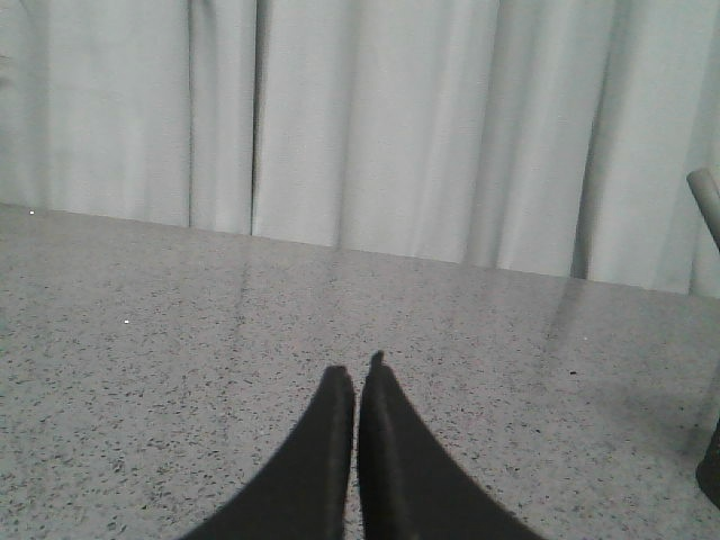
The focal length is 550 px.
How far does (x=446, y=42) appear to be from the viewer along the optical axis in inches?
23.64

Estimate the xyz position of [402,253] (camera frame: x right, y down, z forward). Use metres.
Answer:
(0.051, 0.007, 0.679)

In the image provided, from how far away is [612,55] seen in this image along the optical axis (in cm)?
64.6

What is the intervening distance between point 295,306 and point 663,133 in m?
0.471

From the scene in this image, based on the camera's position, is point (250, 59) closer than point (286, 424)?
No

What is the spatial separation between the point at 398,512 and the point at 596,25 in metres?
0.661

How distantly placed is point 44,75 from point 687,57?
0.712m

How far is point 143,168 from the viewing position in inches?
25.15

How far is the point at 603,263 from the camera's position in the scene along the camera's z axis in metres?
0.689

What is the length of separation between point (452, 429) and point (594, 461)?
0.261 feet

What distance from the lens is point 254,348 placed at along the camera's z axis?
38.7 centimetres

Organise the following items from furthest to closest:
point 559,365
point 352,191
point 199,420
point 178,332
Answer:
point 352,191 → point 559,365 → point 178,332 → point 199,420

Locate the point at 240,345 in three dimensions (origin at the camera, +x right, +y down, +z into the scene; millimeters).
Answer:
(-84, 68, 386)

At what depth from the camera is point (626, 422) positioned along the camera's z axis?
0.363 metres

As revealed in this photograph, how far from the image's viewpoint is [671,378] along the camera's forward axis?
0.439 meters

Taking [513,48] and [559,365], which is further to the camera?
[513,48]

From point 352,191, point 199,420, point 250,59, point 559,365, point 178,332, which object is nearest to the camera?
point 199,420

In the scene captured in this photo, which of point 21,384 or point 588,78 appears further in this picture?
point 588,78

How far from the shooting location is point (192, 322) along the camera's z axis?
412 mm

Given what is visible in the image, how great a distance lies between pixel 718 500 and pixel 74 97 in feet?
2.248

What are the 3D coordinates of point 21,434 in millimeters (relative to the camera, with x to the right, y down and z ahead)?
(-163, 90, 269)

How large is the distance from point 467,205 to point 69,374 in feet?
1.517

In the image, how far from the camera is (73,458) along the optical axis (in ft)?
0.850
